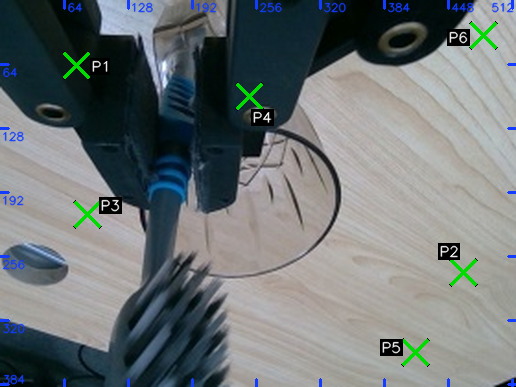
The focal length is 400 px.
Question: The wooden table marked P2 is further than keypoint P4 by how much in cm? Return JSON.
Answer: {"result_cm": 30.8}

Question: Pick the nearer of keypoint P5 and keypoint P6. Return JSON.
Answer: {"result": "keypoint P6"}

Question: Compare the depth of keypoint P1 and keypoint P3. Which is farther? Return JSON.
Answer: {"result": "keypoint P3"}

